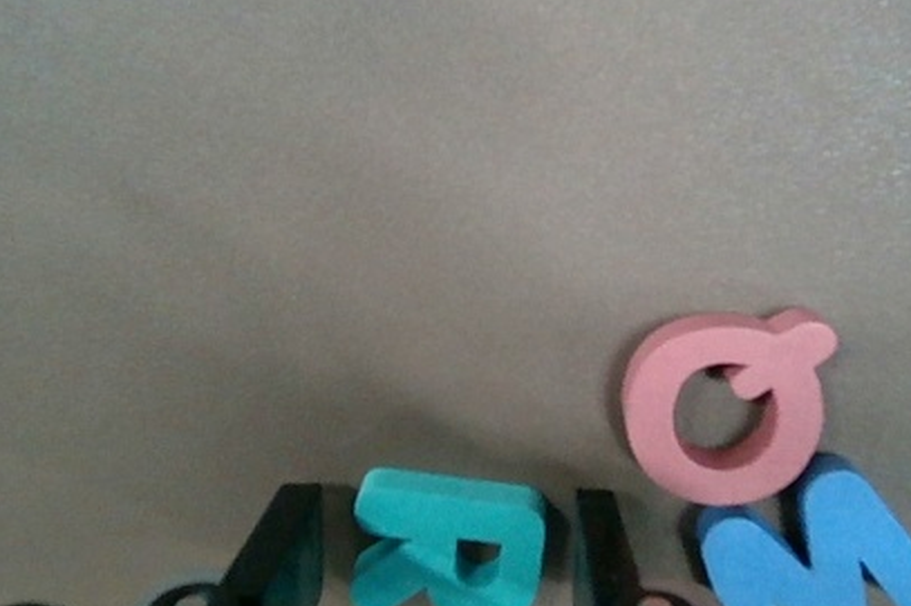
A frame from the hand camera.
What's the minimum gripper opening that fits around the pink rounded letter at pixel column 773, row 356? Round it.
The pink rounded letter at pixel column 773, row 356 is roughly 3 cm across.

